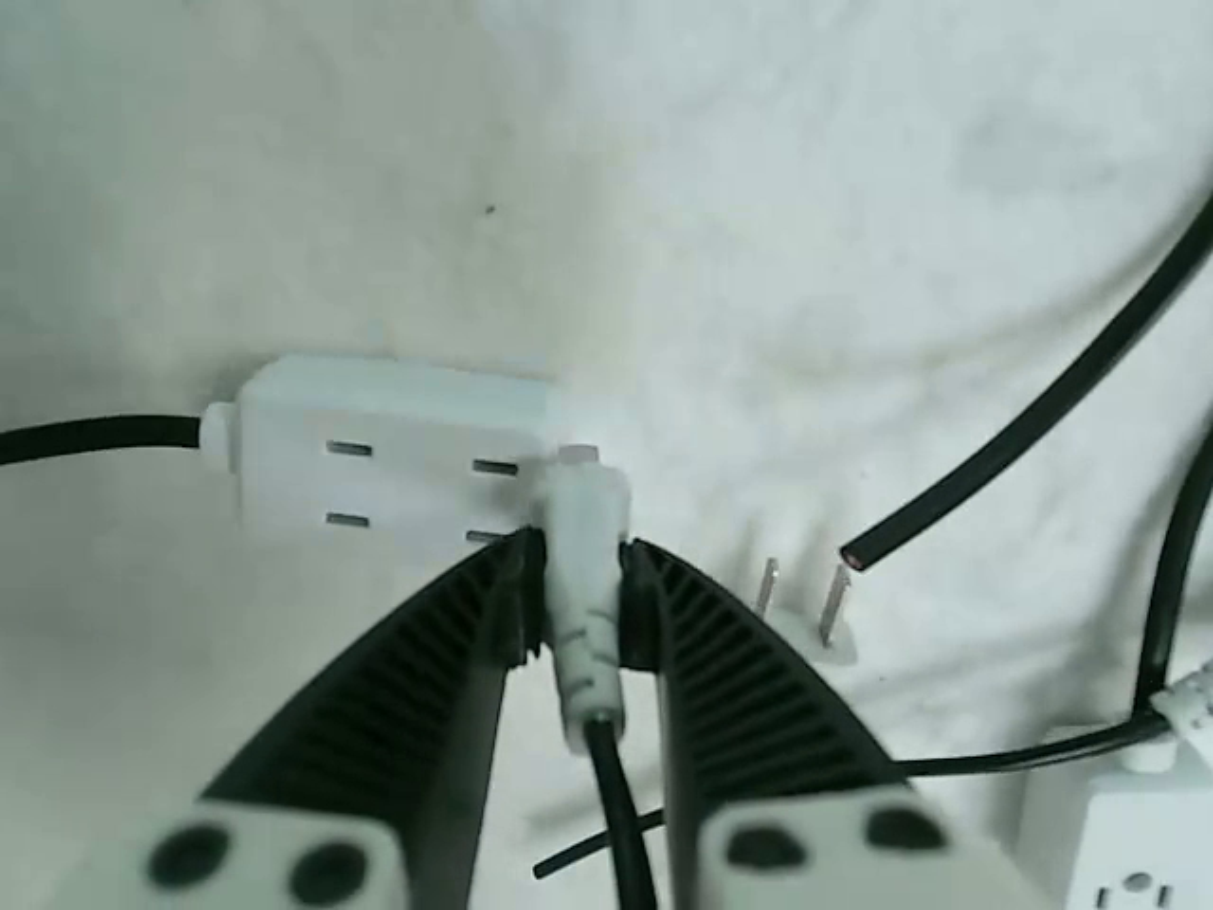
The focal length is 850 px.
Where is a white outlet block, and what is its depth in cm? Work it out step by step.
Position in the image: (419, 454)
Edge pixels: (201, 433), (534, 473)
Span in the image = sqrt((534 - 201)^2 + (473 - 433)^2) = 335 px
Physical span: about 5.9 cm
Distance = focal length * physical span / span in the image = 850 * 5.9 / 335 = 15.0 cm
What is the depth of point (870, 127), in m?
0.128
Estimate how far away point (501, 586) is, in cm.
11.7
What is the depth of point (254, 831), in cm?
7.6
